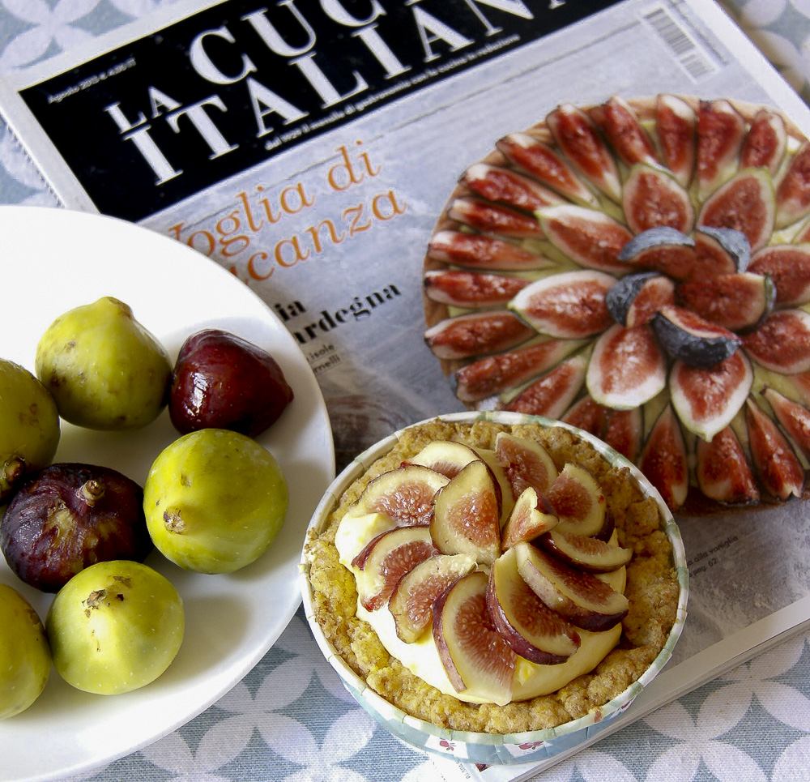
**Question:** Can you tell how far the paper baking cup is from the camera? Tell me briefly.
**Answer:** The depth of the paper baking cup is 336 mm.

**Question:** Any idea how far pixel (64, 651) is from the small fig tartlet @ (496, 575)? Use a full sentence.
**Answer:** As the crow flies, pixel (64, 651) to the small fig tartlet @ (496, 575) is 130 mm.

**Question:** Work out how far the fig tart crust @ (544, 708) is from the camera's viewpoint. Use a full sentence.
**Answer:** The depth at the fig tart crust @ (544, 708) is 338 mm.

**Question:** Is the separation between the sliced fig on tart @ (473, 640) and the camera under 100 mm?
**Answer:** No

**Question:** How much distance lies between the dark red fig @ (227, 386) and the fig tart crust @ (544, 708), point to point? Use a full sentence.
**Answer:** The vector from the dark red fig @ (227, 386) to the fig tart crust @ (544, 708) has a length of 140 mm.

